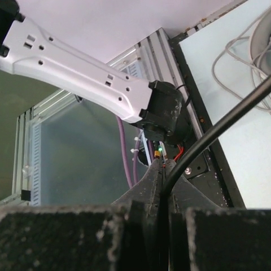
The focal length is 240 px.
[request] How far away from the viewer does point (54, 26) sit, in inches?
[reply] 23 inches
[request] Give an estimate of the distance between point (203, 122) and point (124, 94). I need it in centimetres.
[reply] 21 centimetres
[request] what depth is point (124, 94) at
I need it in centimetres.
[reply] 35 centimetres
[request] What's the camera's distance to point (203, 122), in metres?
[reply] 0.49 metres
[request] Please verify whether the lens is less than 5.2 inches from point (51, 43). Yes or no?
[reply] No
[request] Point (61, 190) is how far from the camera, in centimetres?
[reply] 64 centimetres
